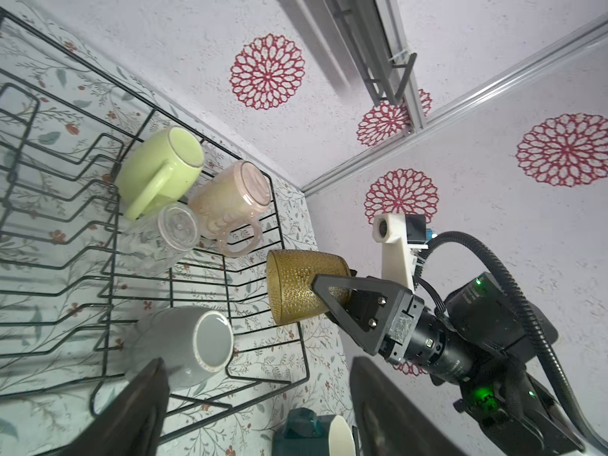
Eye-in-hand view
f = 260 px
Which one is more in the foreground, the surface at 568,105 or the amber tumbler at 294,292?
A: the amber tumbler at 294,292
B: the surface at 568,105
A: the amber tumbler at 294,292
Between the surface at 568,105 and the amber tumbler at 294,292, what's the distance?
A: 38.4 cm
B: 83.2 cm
B: 83.2 cm
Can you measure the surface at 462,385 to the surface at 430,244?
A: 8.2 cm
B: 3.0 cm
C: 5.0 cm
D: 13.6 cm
D: 13.6 cm
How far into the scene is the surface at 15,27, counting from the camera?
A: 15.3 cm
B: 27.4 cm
B: 27.4 cm
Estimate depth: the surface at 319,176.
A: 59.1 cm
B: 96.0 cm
B: 96.0 cm
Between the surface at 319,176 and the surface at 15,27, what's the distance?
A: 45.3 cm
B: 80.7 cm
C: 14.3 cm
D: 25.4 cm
B: 80.7 cm
